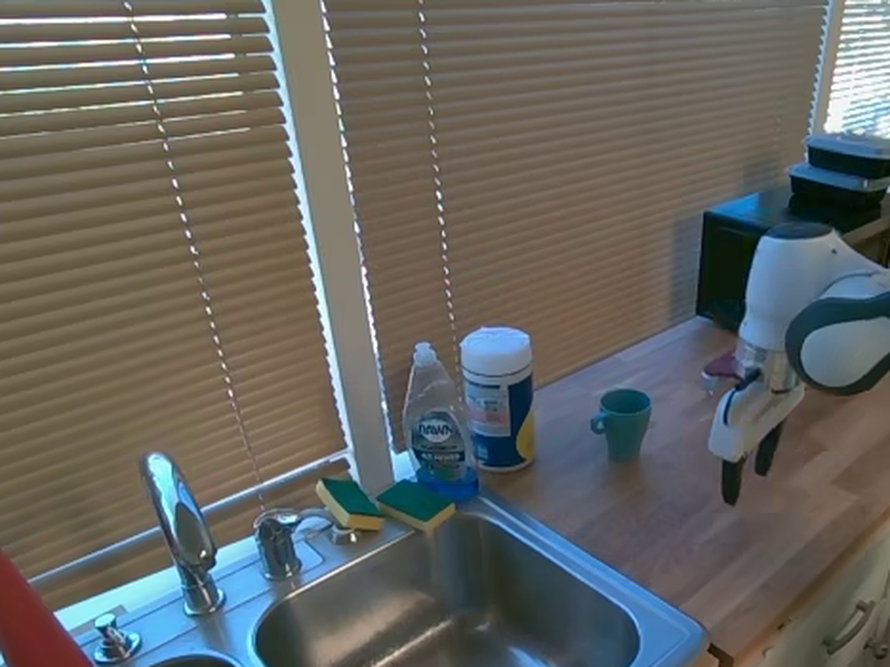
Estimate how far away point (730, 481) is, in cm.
95.2
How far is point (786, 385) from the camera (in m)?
0.88
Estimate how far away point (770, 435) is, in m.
1.00
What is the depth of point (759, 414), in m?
0.90
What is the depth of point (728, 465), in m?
0.94
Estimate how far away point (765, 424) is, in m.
0.92
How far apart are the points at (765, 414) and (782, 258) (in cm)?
19.2
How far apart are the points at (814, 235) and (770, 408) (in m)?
0.21
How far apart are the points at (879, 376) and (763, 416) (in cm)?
19.1
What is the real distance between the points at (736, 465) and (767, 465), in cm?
11.2
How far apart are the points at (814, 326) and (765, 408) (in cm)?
18.7
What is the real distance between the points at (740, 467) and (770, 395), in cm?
9.7
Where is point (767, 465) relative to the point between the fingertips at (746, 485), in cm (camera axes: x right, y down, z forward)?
3.2, -2.4, 1.5
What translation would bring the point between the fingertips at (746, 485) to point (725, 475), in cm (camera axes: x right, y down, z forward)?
-3.9, -1.6, -5.5
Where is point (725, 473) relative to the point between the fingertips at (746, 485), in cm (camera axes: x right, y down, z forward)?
-4.0, -1.9, -5.7
